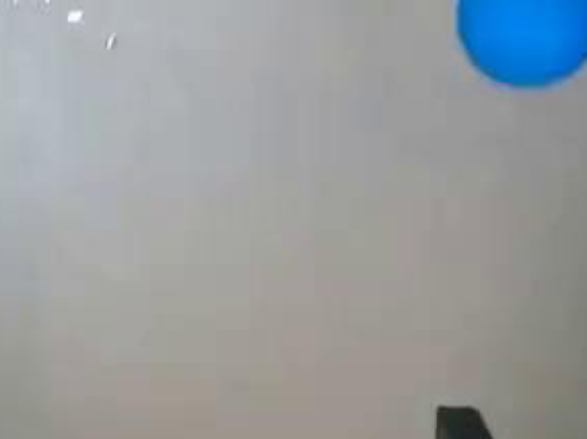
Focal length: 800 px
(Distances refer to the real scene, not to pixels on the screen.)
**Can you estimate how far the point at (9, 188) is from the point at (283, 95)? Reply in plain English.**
I get 19.4 centimetres.

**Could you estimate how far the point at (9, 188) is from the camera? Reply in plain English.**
Depth: 49.5 centimetres.

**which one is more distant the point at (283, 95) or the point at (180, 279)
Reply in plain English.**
The point at (180, 279).

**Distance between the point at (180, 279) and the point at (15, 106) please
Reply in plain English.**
Straight line: 14.5 centimetres.

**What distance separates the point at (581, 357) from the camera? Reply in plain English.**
The depth is 43.7 centimetres.

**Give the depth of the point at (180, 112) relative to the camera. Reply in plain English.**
I'd estimate 44.3 centimetres.

